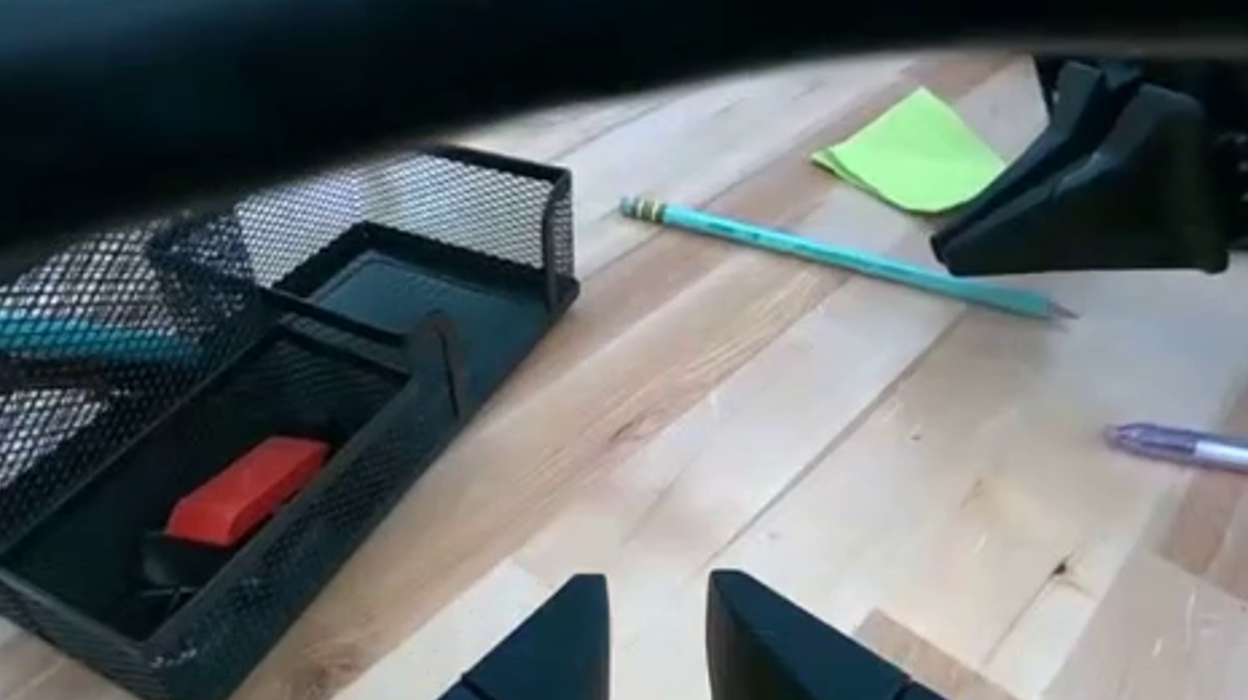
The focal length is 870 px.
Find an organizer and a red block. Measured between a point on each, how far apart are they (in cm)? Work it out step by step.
Organizer: at (20, 403), depth ≈ 20.7 cm
Red block: at (221, 510), depth ≈ 23.4 cm
Difference across the image ≈ 4.6 cm
Depth difference = 23.4 - 20.7 = 2.7 cm
Distance = sqrt(difference across the image^2 + depth difference^2) = sqrt(4.6^2 + 2.7^2) = 5.3 cm
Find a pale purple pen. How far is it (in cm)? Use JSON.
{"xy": [1195, 446], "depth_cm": 28.5}
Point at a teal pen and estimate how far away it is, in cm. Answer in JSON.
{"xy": [1034, 307], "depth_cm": 34.3}
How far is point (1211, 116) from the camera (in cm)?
25.3
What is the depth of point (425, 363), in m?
0.254
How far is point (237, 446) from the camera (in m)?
0.262
